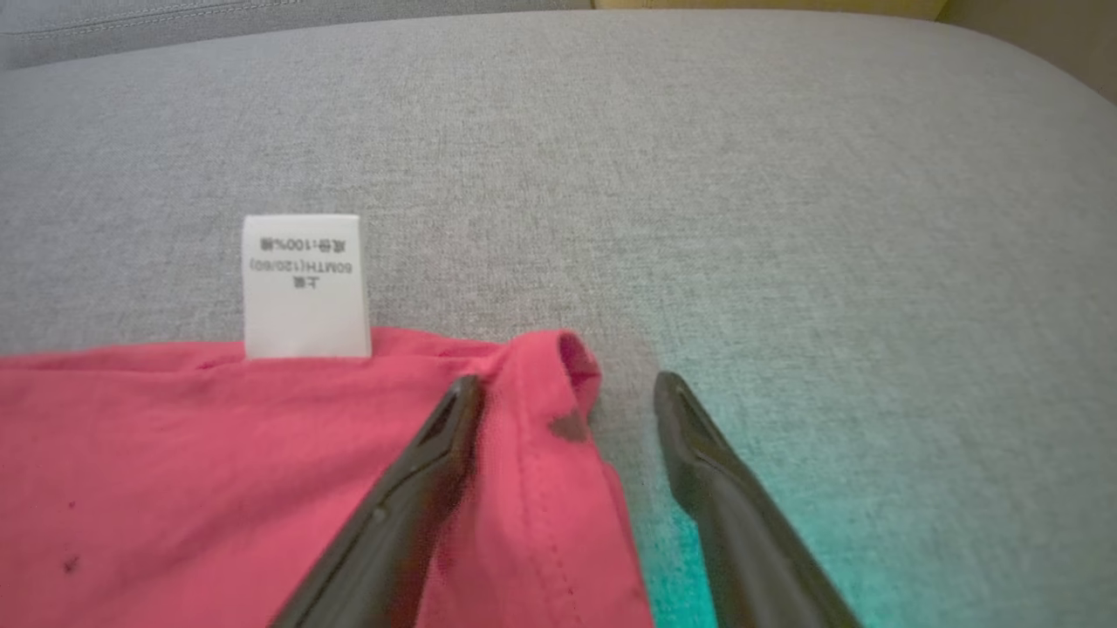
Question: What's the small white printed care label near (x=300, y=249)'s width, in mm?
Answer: roughly 26 mm

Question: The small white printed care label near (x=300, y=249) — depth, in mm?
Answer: I'd estimate 92 mm.

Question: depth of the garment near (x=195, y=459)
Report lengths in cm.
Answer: That's 9.0 cm.

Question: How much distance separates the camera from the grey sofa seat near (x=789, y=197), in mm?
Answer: Somewhere near 141 mm.

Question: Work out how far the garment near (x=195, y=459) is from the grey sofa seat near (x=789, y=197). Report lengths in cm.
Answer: It's about 17.7 cm.

